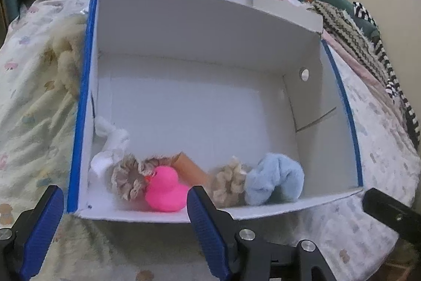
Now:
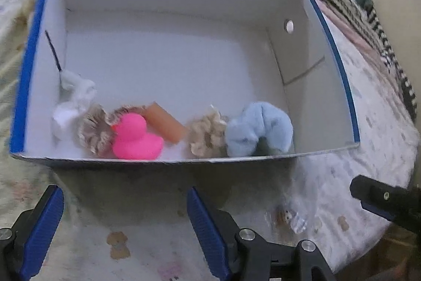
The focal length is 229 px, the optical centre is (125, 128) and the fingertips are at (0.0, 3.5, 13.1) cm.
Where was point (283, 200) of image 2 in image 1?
[291, 238]
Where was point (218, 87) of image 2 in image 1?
[238, 136]
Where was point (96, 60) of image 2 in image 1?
[127, 107]
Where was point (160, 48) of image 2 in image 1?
[186, 97]
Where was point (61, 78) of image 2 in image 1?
[95, 124]
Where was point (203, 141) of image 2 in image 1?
[224, 189]
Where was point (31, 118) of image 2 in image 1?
[82, 177]
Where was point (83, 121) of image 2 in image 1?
[116, 169]
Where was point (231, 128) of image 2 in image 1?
[251, 178]
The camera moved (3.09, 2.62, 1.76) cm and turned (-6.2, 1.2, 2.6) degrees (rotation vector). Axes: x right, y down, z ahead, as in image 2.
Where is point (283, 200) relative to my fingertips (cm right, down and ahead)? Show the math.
Match in image 1: (291, 238)
Lens distortion: too large to triangulate
Estimated depth ~ 22.6 cm
Right of the camera ~ 19.9 cm
Down from the camera ~ 9.1 cm
From the fingertips = (right, down, depth) - fingertips = (19.9, 9.1, 22.6) - (0.0, 3.5, 13.1) = (19.9, 5.6, 9.5) cm
Between the fingers? no
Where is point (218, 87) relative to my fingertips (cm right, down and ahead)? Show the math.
Match in image 1: (238, 136)
Lens distortion: too large to triangulate
Estimated depth ~ 27.6 cm
Right of the camera ~ 12.1 cm
Down from the camera ~ -5.3 cm
From the fingertips = (right, down, depth) - fingertips = (12.1, -5.3, 27.6) - (0.0, 3.5, 13.1) = (12.1, -8.8, 14.5) cm
Between the fingers? no
